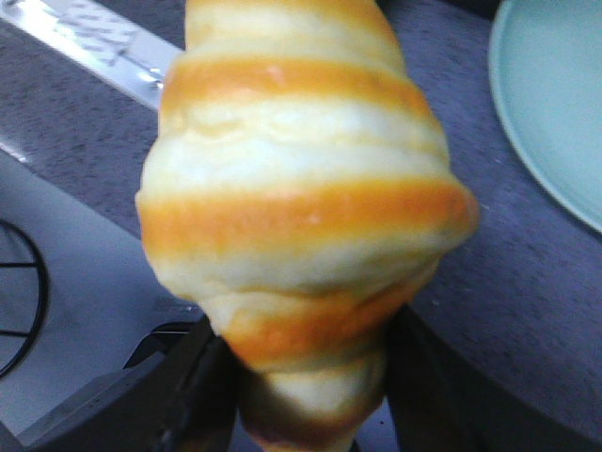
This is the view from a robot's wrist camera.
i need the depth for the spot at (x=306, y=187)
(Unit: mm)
Looks like 74 mm.
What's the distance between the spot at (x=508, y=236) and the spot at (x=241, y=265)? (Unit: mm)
Estimated: 222 mm.
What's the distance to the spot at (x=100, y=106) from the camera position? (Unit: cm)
31.3 cm from the camera.
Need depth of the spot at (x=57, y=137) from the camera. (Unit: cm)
About 31.1 cm.
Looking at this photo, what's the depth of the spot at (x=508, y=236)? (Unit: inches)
Approximately 10.2 in.
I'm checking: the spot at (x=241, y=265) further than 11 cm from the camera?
Nope
